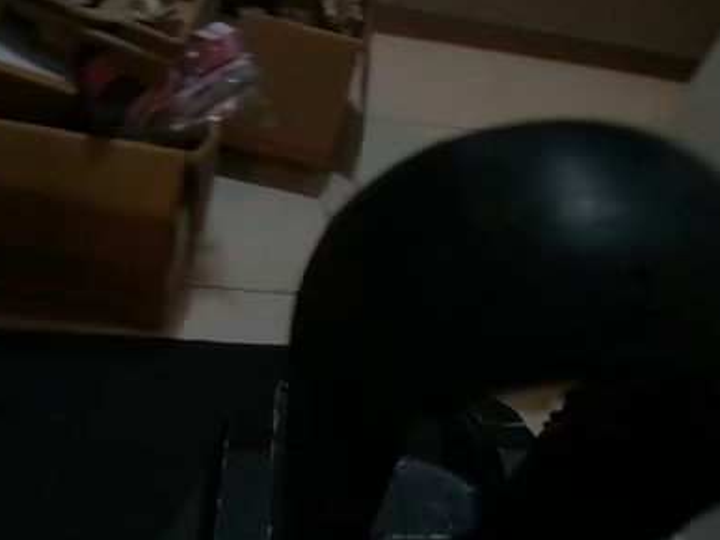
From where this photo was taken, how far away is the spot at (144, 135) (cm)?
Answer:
The spot at (144, 135) sits about 95.6 cm away.
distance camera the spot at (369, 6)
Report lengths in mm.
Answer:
That's 1393 mm.
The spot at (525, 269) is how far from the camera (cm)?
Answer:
4.7 cm.
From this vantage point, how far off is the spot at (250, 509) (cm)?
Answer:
Around 6.8 cm.
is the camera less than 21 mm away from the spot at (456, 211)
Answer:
no
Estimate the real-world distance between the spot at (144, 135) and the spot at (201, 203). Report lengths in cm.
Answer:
Around 12.5 cm.
